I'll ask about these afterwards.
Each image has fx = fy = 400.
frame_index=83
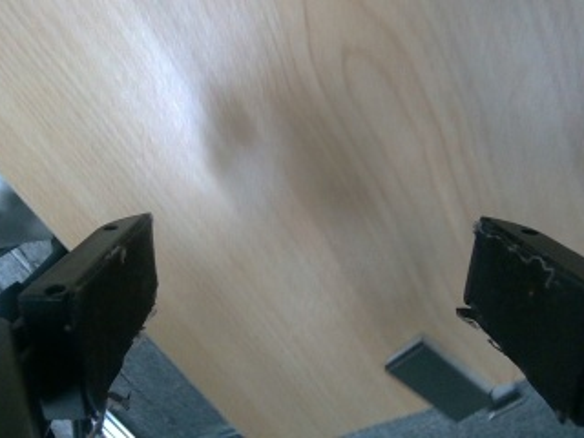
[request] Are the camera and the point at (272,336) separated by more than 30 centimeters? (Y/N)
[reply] N
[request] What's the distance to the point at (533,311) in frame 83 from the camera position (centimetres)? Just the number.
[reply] 7.7
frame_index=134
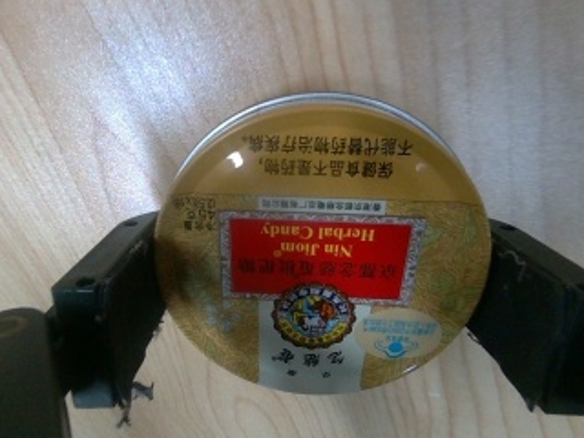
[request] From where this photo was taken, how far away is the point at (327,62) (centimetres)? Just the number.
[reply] 8.5
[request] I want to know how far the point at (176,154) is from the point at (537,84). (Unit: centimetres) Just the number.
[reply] 8.2
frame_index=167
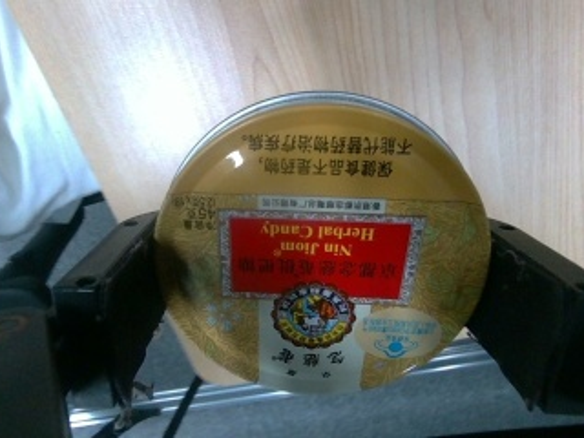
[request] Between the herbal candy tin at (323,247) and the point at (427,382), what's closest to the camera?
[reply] herbal candy tin at (323,247)
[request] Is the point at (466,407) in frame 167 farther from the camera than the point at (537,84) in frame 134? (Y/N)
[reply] Y
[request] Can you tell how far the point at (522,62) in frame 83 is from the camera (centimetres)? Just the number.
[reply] 11.3
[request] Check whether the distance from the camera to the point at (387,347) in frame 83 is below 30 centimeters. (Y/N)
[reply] Y
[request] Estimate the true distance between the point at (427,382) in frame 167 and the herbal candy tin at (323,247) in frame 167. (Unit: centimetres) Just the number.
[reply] 123.1
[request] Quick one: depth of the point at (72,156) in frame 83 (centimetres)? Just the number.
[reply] 13.0
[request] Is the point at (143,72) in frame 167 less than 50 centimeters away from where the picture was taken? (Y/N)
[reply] Y
